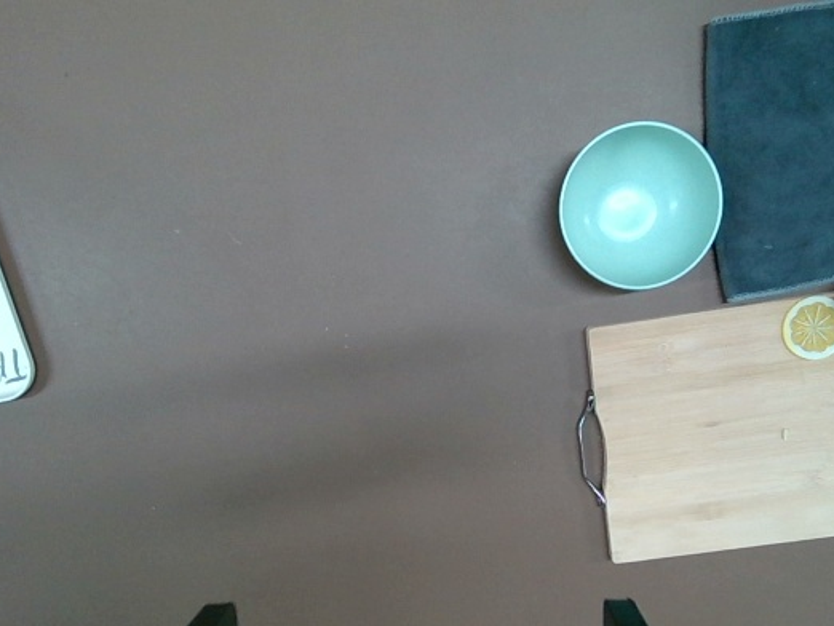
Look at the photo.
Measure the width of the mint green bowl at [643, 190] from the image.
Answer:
From the image, the width of the mint green bowl at [643, 190] is estimated at 13.2 cm.
